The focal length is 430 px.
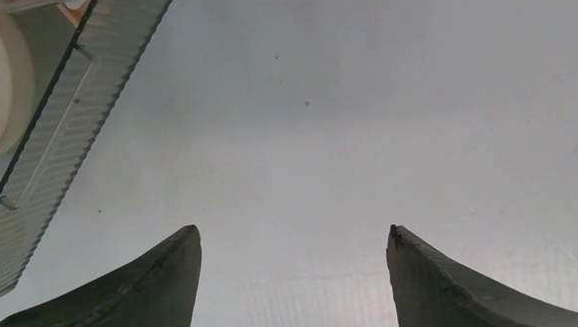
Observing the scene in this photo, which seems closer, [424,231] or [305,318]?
[424,231]

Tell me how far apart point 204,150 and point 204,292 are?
8.9 cm

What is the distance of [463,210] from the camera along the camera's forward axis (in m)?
0.22

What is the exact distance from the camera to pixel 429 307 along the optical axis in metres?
0.10

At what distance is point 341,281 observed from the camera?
0.779 feet

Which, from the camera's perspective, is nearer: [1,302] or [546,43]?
[546,43]

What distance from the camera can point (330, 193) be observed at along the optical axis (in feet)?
0.76

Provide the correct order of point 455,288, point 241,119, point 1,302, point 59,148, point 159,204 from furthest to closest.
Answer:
point 1,302 > point 159,204 > point 241,119 > point 59,148 > point 455,288

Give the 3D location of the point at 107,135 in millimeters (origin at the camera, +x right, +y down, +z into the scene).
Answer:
(-108, -16, 254)

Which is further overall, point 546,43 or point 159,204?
point 159,204

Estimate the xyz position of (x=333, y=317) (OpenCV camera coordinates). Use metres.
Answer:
(0.026, 0.090, 0.242)

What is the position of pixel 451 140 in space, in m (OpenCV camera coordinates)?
(0.081, -0.011, 0.212)

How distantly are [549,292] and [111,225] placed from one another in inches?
9.98

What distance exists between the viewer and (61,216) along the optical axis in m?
0.27

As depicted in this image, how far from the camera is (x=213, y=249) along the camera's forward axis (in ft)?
0.83

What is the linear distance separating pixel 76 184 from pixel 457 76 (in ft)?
0.75

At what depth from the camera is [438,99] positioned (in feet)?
0.69

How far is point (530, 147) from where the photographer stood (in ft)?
0.67

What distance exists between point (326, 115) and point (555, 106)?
0.11 m

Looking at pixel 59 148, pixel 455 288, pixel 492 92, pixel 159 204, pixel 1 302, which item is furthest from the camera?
pixel 1 302

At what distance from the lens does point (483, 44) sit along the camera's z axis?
201mm

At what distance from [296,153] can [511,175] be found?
109 mm

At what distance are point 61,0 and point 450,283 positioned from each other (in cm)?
17.4
